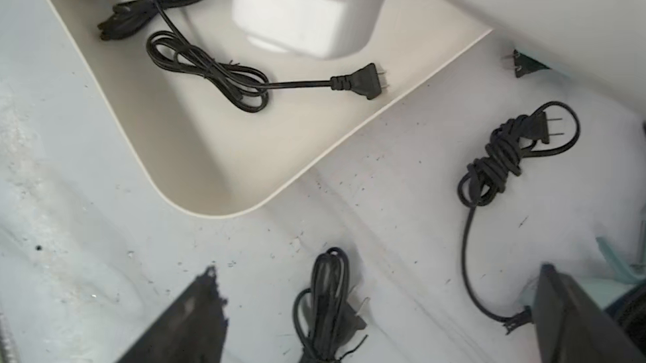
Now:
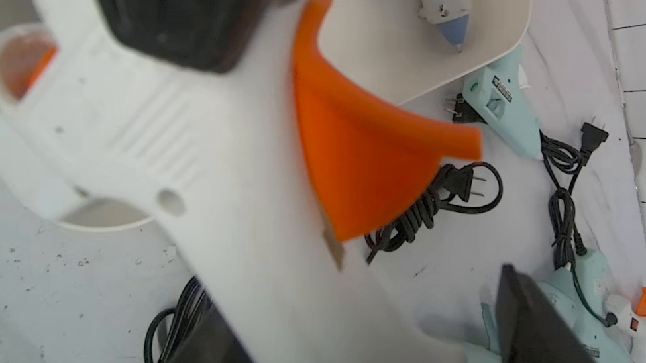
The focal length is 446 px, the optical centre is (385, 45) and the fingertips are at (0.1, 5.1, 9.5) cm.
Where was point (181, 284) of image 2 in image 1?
[310, 268]
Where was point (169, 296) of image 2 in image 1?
[302, 279]
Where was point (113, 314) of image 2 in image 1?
[264, 302]
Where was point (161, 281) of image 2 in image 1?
[294, 269]
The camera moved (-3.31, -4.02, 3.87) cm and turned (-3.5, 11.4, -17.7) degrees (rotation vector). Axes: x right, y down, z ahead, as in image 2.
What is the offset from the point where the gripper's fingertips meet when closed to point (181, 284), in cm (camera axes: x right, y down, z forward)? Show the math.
Match in image 1: (310, 268)
Lens distortion: small
Corrected for the turn = (310, 268) rotated by (3.5, -11.4, 17.7) degrees = (154, 201)
Parallax in y = 201 − 284 = -83 px
Pixels from centre = 201 − 45 = 156 px
Depth = (focal length × move down − pixels from centre × move ahead) ÷ parallax = (446 × (-4.02) − 156 × 3.87) ÷ (-83) = (-1792.92 − 603.72) ÷ (-83) = -2396.64 ÷ (-83) = 28.9 cm
Right of the camera ≈ -13.1 cm
Down from the camera ≈ 14.4 cm
Offset = (right, down, depth) − fingertips = (-13.1, 14.4, 28.9) − (0.1, 5.1, 9.5) = (-13.2, 9.3, 19.4) cm
Between the fingers? no
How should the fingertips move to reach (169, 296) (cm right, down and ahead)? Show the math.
Match in image 1: (302, 279)
Lens distortion: small
Corrected for the turn = (302, 279) rotated by (3.5, -11.4, 17.7) degrees = (142, 210)
Parallax in y = 210 − 296 = -86 px
Pixels from centre = 210 − 45 = 165 px
Depth = (focal length × move down − pixels from centre × move ahead) ÷ parallax = (446 × (-4.02) − 165 × 3.87) ÷ (-86) = (-1792.92 − 638.55) ÷ (-86) = -2431.47 ÷ (-86) = 28.3 cm
Right of the camera ≈ -13.7 cm
Down from the camera ≈ 14.9 cm
Offset = (right, down, depth) − fingertips = (-13.7, 14.9, 28.3) − (0.1, 5.1, 9.5) = (-13.8, 9.8, 18.8) cm
Between the fingers? no
